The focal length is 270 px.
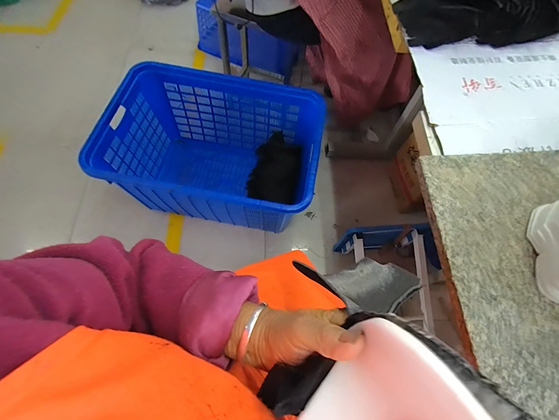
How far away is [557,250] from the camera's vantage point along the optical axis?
1.183 feet

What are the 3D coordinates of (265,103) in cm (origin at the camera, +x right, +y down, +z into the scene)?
(-5.5, -42.3, 106.7)

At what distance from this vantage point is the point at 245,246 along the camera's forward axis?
1.169 metres

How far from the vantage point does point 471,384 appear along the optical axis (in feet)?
0.414

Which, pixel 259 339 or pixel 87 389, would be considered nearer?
pixel 87 389

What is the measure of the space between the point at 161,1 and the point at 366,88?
1410 millimetres

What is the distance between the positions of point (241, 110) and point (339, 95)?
0.412 metres

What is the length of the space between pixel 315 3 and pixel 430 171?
2.235ft

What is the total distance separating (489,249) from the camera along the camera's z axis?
0.404 m

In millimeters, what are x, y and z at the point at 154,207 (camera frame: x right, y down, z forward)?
(-505, -12, 1086)

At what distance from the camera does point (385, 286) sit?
28.5cm

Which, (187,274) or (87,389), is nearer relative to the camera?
(87,389)

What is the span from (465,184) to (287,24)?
3.154 feet

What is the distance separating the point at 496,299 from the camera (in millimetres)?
377

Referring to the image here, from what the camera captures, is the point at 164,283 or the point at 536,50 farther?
the point at 536,50

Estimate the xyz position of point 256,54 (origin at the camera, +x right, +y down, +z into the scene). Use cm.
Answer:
(-11.1, -75.7, 131.6)

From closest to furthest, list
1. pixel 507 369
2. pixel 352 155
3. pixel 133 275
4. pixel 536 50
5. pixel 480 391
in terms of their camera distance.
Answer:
1. pixel 480 391
2. pixel 133 275
3. pixel 507 369
4. pixel 536 50
5. pixel 352 155

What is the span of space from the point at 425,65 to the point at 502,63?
170mm

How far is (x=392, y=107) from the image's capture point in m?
1.285

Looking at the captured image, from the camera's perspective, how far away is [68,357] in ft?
0.505

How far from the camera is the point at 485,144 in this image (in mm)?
500

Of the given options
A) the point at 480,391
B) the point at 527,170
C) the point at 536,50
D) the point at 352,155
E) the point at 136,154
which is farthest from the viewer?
the point at 352,155

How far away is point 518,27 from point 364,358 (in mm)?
736
